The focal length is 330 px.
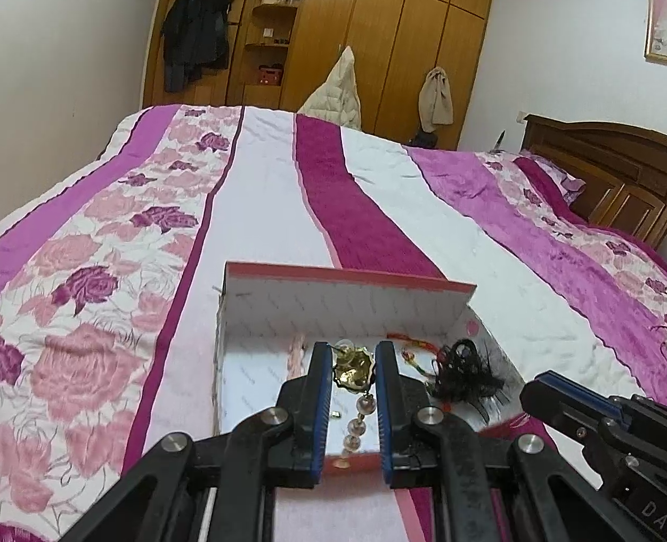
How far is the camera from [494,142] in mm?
2145

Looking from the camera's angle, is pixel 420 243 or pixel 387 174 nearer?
pixel 420 243

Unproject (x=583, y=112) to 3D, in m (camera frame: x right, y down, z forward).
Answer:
(1.452, -0.942, 1.333)

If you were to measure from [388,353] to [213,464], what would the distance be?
0.07 metres

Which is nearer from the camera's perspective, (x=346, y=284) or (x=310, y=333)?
(x=346, y=284)

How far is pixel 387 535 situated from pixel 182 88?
3.22 metres

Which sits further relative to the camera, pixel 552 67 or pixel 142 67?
pixel 142 67

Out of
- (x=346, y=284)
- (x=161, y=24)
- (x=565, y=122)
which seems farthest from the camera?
(x=161, y=24)

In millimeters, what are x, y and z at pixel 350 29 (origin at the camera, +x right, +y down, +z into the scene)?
(106, -1859, 2021)

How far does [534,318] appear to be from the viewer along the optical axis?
0.45 m

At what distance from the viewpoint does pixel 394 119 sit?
2.48m

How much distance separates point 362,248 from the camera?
0.55m

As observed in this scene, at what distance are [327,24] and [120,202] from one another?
7.514ft

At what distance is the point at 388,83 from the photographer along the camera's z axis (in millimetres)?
2303

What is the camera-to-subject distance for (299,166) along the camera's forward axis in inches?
38.23

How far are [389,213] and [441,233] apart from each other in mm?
132

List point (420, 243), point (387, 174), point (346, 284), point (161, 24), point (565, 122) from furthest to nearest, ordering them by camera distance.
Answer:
point (161, 24), point (565, 122), point (387, 174), point (420, 243), point (346, 284)

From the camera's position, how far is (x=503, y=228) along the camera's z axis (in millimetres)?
862

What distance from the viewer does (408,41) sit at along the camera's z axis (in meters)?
2.12

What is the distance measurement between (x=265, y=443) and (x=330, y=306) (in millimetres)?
261

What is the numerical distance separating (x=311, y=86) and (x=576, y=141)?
189.4cm

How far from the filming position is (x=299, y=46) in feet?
6.72

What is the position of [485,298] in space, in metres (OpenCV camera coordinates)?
(0.242, 0.043, 0.484)
